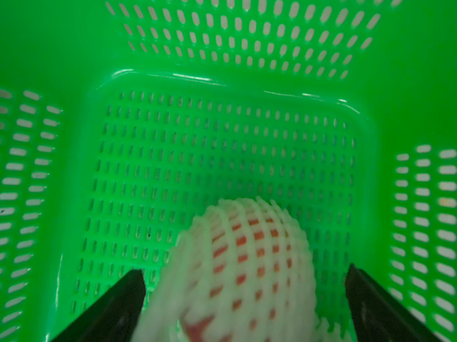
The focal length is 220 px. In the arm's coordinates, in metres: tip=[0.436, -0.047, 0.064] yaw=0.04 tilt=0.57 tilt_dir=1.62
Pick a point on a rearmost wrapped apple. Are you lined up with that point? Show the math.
Rearmost wrapped apple: at (243, 247)
Spot straight below the gripper: (247, 279)
Offset right in the image ≈ -0.003 m
Offset up in the image ≈ 0.011 m
Image right, in the arm's axes = (cos(yaw), sin(yaw)) = (cos(0.04), sin(0.04)) = (0.999, 0.040)
Image up, in the arm's axes = (-sin(yaw), cos(yaw)) = (-0.040, 0.999)
Move = offset right × image right + offset up × image up = -0.003 × (0.999, 0.040) + 0.011 × (-0.040, 0.999) = (-0.003, 0.011) m
Goal = tip + move = (0.436, -0.047) + (-0.003, 0.011) = (0.433, -0.036) m
Distance to move = √((-0.003)² + 0.011²) = 0.011 m
Lined up (within 0.02 m)? 0.011 < 0.02, so yes
